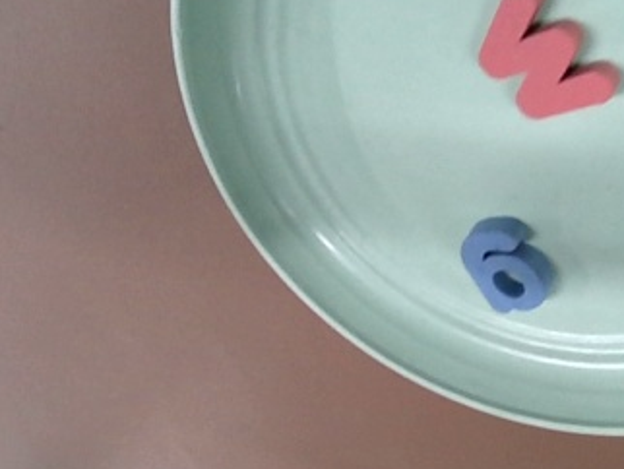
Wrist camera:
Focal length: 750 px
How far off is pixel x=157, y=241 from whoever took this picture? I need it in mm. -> Approximately 337 millimetres.
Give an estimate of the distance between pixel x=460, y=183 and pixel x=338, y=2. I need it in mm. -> Approximately 63 millimetres.
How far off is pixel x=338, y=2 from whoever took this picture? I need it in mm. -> Approximately 213 millimetres.
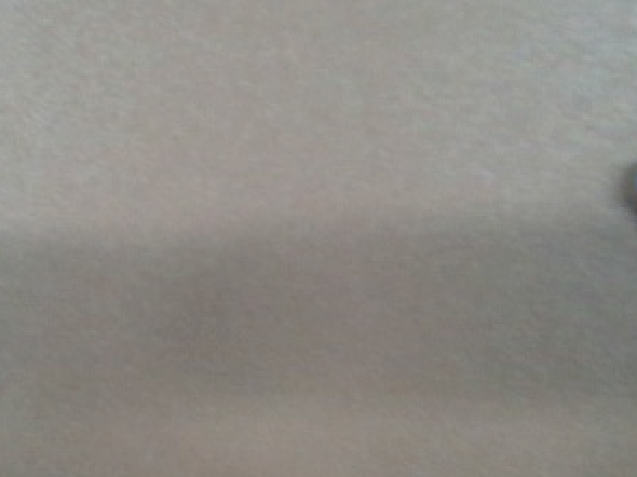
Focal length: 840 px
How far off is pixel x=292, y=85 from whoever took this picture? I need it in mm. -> Approximately 136 millimetres.
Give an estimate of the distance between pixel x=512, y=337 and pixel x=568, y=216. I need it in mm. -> Approximately 21 millimetres.
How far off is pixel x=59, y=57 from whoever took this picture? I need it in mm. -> Approximately 134 millimetres.
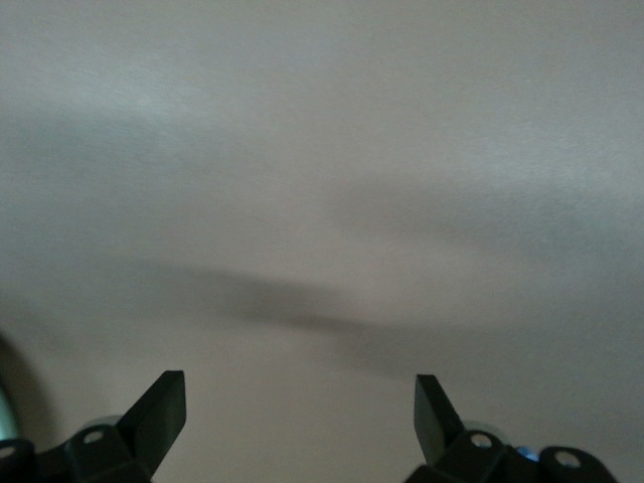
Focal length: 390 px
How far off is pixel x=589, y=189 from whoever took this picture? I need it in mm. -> Approximately 213 millimetres.
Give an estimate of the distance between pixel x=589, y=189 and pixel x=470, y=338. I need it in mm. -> Approximately 107 millimetres.
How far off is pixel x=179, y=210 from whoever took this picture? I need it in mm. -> Approximately 227 millimetres.
